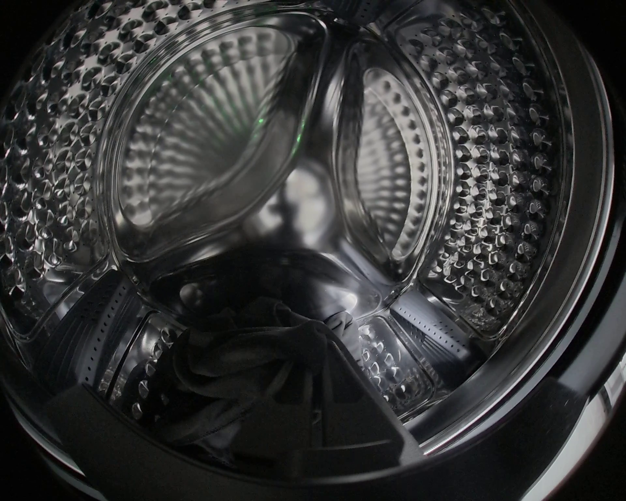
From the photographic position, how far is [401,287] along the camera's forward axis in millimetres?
286

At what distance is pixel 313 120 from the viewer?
5.20 inches

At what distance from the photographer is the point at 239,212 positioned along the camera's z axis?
0.500 feet

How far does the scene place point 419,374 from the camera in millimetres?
183

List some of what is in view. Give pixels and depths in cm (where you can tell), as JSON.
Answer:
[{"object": "garment", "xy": [240, 365]}, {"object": "steel drum", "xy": [457, 162], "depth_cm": 18.4}]

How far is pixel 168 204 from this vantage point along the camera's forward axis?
0.142 m

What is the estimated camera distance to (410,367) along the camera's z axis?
7.86 inches

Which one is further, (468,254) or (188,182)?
(468,254)

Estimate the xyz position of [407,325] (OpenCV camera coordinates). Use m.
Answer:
(0.151, 0.119, 0.233)

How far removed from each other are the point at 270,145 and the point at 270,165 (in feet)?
0.059

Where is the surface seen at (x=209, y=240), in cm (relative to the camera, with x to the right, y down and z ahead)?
(-10.9, -1.0, 16.2)

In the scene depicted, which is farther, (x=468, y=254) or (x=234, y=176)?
(x=468, y=254)

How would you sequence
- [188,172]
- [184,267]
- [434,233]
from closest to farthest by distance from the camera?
1. [188,172]
2. [184,267]
3. [434,233]

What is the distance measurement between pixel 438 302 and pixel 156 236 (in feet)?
1.338

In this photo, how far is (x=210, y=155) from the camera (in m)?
0.131

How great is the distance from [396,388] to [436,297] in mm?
158

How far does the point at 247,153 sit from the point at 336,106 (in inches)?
3.79

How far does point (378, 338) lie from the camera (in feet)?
0.880
